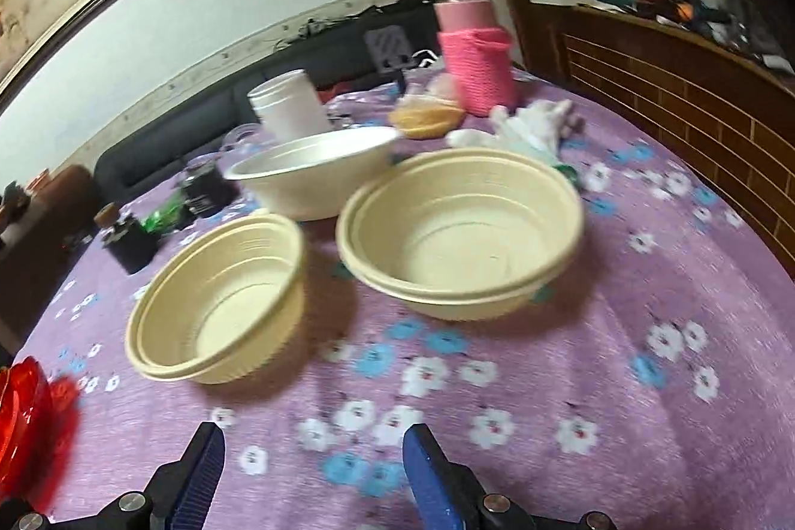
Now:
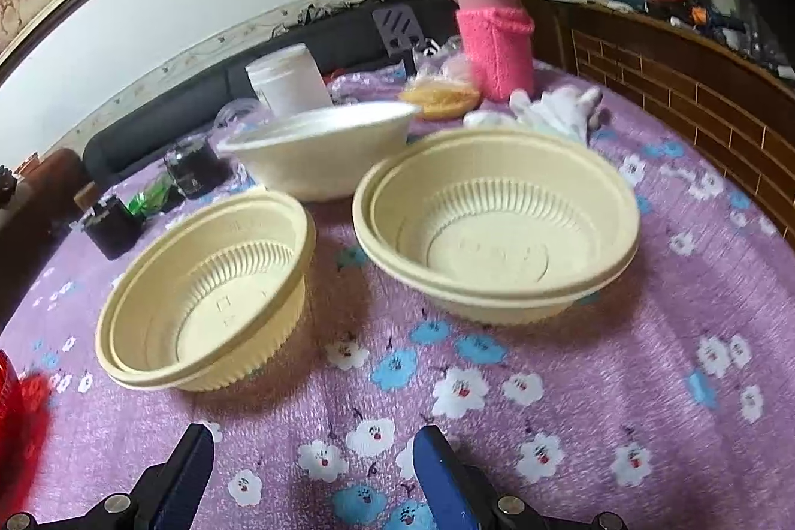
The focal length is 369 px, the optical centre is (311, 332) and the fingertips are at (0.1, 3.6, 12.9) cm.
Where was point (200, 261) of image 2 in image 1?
[213, 275]
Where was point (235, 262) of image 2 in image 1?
[242, 275]
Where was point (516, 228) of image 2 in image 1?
[483, 237]
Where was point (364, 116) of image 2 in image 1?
[351, 145]
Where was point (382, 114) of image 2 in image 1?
[367, 142]
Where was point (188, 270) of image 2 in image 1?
[202, 282]
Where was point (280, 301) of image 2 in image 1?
[280, 306]
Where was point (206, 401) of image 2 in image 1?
[220, 392]
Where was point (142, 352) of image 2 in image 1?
[166, 351]
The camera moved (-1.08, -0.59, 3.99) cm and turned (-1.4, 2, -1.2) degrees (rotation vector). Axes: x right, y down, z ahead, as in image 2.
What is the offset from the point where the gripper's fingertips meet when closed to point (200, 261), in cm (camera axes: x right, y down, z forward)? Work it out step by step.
In image 1: (213, 275)
Lens distortion: small
Without the rotation = (213, 275) rotated by (1.4, -2, 1.2) degrees = (200, 263)
Disparity in y = 263 - 261 = 2 px, too small to triangulate
Estimated depth ~ 26.0 cm
Right of the camera ~ -8.2 cm
Down from the camera ~ -5.3 cm
Offset = (right, down, depth) - fingertips = (-8.2, -5.3, 26.0) - (0.1, 3.6, 12.9) = (-8.3, -8.9, 13.1) cm
Between the fingers? no
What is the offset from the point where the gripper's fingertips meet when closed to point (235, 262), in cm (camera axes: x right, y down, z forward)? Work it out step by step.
In image 1: (242, 275)
Lens distortion: small
Without the rotation = (242, 275) rotated by (1.4, -2, 1.2) degrees = (230, 264)
Disparity in x = 230 - 235 = -5 px, too small to triangulate
Estimated depth ~ 26.0 cm
Right of the camera ~ -5.5 cm
Down from the camera ~ -5.1 cm
Offset = (right, down, depth) - fingertips = (-5.5, -5.1, 26.0) - (0.1, 3.6, 12.9) = (-5.6, -8.7, 13.1) cm
Between the fingers? no
